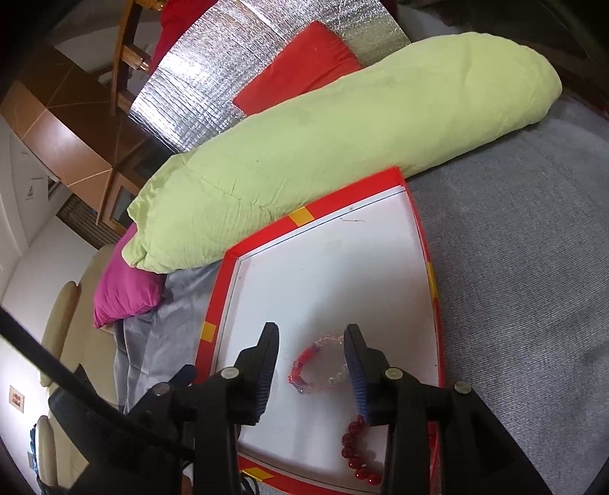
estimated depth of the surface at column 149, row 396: 0.061 m
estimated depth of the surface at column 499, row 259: 0.127 m
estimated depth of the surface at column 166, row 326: 0.504 m
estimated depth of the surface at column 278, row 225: 0.287 m
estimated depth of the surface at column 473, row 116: 0.137 m
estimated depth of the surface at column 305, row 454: 0.138 m
